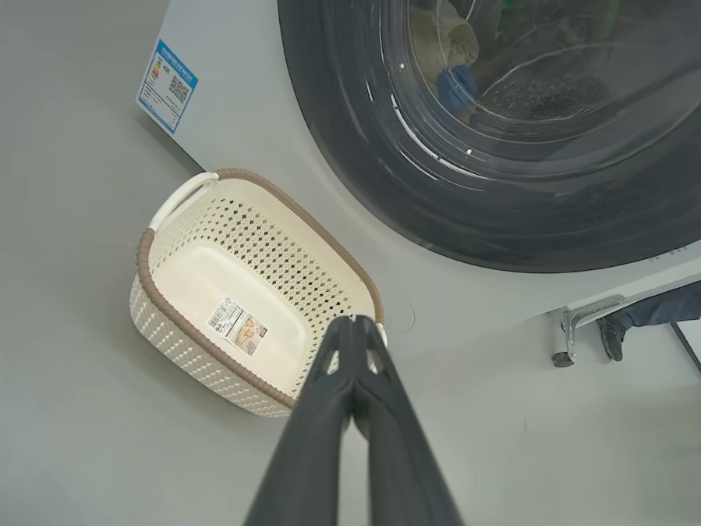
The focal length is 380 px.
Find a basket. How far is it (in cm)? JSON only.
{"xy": [246, 283], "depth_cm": 57.8}
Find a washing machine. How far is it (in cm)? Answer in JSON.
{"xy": [550, 154], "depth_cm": 41.2}
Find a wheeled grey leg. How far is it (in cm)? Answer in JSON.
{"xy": [589, 313], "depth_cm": 127.3}
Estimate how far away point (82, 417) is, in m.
0.39
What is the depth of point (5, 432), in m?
0.35
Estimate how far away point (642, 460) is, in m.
1.40
